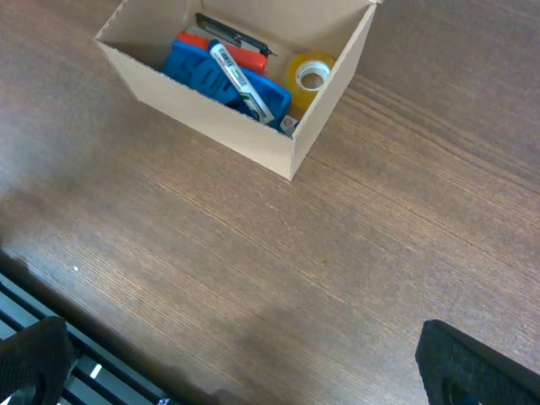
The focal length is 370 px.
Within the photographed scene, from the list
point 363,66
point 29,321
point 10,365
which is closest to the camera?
point 10,365

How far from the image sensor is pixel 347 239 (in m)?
0.350

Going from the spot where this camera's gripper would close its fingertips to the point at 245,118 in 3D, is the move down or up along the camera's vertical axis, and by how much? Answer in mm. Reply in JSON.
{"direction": "up", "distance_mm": 97}

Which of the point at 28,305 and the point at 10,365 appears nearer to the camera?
the point at 10,365

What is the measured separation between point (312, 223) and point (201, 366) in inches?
6.55

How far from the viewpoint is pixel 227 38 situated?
38.3 centimetres

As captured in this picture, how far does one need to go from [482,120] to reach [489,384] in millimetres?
366

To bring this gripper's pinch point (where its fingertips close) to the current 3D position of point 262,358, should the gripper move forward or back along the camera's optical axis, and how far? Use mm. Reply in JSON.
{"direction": "forward", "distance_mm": 233}

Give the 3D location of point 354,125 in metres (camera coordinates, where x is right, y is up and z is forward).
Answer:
(0.086, 0.078, 0.378)

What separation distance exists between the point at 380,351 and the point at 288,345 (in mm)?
80

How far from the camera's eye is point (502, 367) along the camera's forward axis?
0.231ft

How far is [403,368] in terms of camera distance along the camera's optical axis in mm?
322

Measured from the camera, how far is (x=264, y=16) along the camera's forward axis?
370 millimetres

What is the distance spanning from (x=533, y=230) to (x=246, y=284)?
10.52 inches

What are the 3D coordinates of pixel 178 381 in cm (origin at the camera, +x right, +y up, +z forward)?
(-8.3, -16.2, 32.4)

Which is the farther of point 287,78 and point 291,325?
point 287,78

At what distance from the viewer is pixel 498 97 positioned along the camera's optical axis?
0.380 m

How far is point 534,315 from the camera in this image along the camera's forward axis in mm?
330

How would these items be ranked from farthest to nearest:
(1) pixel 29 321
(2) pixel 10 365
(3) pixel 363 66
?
1. (3) pixel 363 66
2. (1) pixel 29 321
3. (2) pixel 10 365

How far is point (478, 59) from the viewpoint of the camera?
0.391 m

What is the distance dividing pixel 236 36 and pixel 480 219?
0.990ft

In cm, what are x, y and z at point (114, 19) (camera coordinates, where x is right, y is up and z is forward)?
(-13.4, 15.7, 30.3)

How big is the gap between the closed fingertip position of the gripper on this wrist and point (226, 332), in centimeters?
25.5

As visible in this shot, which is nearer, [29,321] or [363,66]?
[29,321]

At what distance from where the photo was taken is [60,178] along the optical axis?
1.226ft

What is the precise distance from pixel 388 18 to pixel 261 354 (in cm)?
37.4

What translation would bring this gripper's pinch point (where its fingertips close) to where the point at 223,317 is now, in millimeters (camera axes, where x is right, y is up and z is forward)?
(-37, -72, 242)
